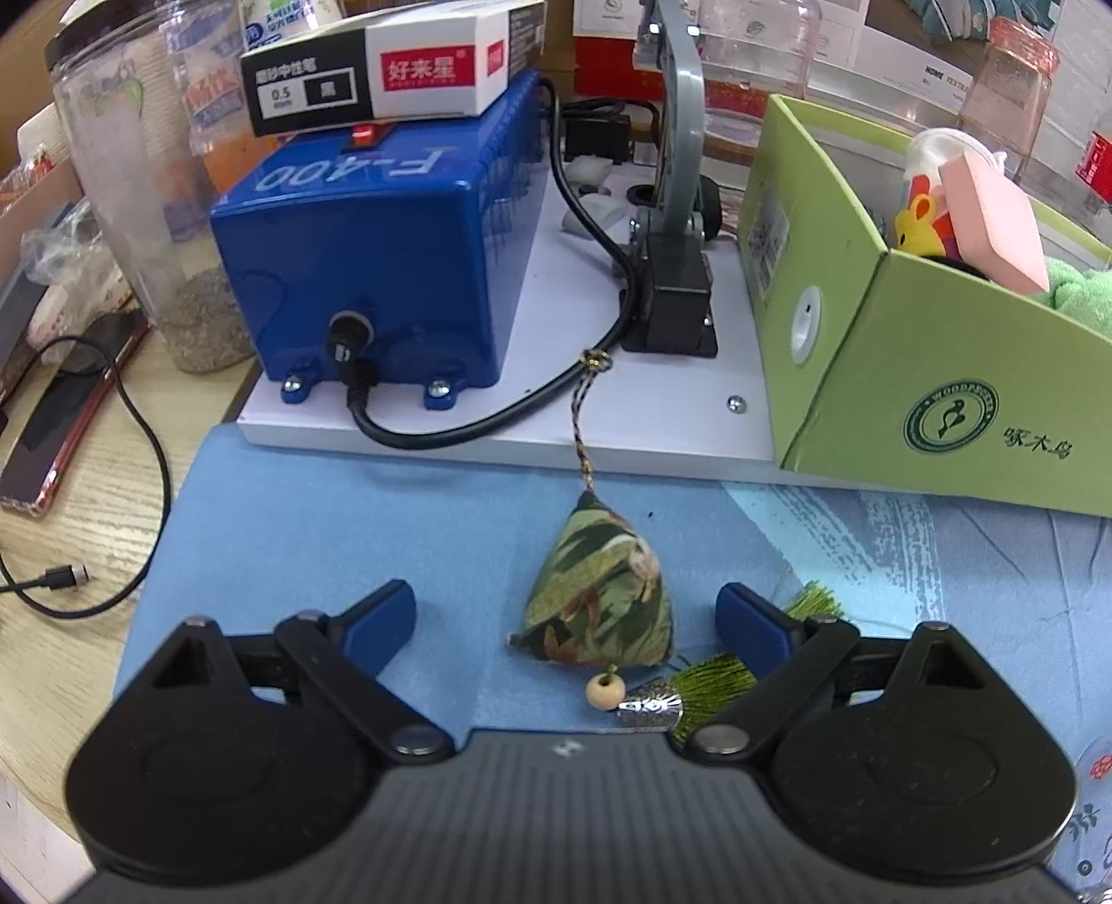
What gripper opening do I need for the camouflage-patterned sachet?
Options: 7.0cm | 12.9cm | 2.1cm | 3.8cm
3.8cm
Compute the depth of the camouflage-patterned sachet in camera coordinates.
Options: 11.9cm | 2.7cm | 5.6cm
11.9cm
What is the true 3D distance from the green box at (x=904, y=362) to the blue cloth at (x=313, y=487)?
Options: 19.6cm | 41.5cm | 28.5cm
19.6cm
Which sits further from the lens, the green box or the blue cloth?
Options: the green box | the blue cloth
the blue cloth
